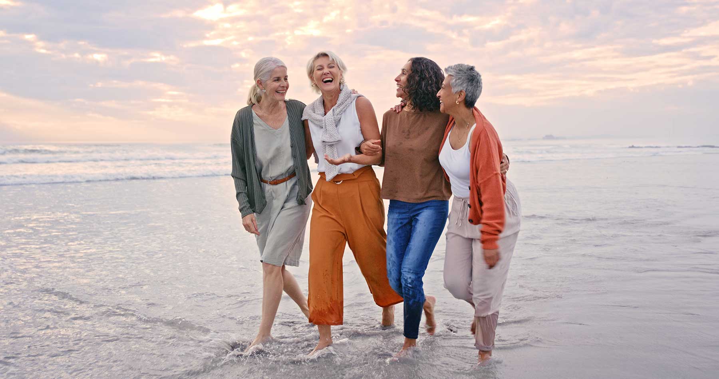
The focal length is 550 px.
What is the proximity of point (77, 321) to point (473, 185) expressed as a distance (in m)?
3.33

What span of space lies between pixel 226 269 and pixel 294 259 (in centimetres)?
218

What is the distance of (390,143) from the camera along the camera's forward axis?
3.80 meters

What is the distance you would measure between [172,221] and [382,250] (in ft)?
19.2

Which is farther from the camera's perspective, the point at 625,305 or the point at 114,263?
the point at 114,263

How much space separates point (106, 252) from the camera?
22.1ft

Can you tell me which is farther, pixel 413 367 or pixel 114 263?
pixel 114 263

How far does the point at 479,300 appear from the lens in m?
3.45

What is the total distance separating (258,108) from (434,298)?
198cm

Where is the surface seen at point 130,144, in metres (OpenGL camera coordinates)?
(-16.56, 3.26, -39.91)

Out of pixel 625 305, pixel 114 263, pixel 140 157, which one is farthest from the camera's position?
pixel 140 157

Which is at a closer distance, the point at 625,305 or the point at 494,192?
the point at 494,192

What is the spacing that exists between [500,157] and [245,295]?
2892 mm

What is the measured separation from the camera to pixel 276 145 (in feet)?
13.0

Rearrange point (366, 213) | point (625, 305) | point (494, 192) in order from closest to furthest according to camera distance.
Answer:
point (494, 192)
point (366, 213)
point (625, 305)

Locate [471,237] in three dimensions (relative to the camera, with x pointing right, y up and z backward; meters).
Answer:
(0.71, -0.30, -3.48)

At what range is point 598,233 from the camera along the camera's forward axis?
757 cm

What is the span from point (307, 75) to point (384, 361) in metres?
2.04

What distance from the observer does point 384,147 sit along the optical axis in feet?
12.7

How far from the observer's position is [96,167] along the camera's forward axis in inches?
797

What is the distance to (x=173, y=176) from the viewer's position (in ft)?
59.1

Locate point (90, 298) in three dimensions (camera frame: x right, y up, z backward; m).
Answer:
(-2.45, -0.99, -5.03)

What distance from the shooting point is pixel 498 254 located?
3.30 metres
